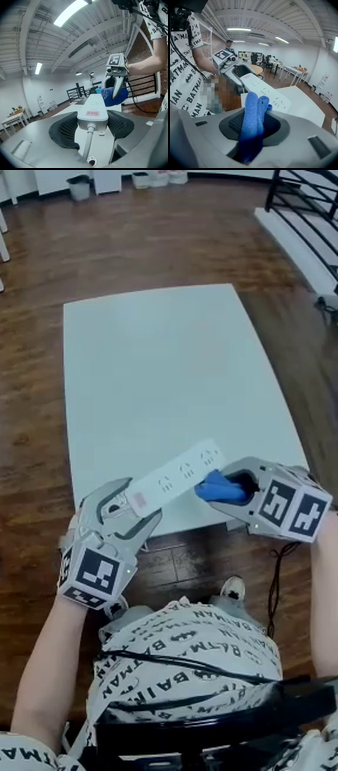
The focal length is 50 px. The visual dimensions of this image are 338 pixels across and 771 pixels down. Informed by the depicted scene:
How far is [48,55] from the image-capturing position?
2127 millimetres

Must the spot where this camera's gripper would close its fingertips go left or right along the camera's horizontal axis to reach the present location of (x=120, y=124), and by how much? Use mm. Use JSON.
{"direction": "right", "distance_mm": 34}

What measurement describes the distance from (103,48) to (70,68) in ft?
10.651

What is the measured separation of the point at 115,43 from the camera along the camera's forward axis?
2.150 m

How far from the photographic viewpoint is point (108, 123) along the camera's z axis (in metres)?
0.080

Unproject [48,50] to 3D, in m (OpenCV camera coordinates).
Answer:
(-1.667, -1.522, 1.819)

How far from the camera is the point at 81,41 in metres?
1.595

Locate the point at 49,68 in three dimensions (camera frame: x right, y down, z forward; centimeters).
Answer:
(-270.3, -118.3, 346.0)

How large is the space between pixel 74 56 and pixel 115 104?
9.728ft

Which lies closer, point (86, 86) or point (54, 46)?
point (86, 86)

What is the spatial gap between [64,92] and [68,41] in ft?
11.946

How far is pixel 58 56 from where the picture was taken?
2534mm

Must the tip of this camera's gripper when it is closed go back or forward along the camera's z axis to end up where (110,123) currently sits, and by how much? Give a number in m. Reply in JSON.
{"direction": "back", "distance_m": 0.032}

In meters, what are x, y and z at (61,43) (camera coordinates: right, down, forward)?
(-0.989, -1.733, 1.704)

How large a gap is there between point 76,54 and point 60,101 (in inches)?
140.61

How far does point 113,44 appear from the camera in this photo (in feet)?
7.485

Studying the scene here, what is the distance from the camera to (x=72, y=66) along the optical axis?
14.385 ft

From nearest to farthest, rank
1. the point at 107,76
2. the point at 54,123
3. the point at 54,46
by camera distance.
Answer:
1. the point at 54,123
2. the point at 107,76
3. the point at 54,46

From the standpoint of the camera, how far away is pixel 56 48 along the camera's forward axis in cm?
189.9

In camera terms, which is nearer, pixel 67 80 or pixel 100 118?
pixel 100 118

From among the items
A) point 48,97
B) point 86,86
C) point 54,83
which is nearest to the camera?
point 86,86

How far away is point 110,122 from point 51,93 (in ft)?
13.952

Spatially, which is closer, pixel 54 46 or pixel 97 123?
pixel 97 123

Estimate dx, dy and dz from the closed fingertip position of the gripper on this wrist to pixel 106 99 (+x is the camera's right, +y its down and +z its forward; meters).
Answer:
(0.057, 0.001, 0.050)

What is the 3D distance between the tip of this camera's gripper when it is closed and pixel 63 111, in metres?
0.767

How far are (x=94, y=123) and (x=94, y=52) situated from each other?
3.754m

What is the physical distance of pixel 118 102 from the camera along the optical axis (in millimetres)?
171
